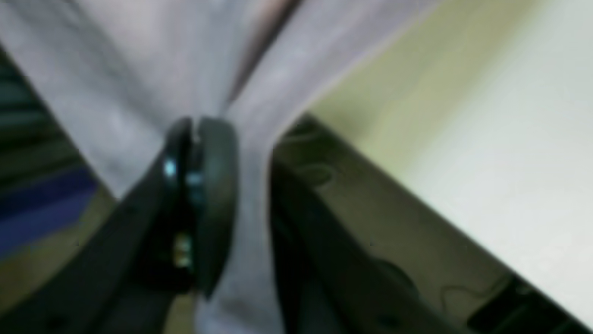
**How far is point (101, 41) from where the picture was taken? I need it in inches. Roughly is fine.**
5

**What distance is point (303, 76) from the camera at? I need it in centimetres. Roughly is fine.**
11

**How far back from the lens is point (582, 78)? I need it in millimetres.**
133

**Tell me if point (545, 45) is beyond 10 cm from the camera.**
yes

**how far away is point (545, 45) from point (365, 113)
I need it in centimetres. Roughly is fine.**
5

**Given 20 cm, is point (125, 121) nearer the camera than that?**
yes

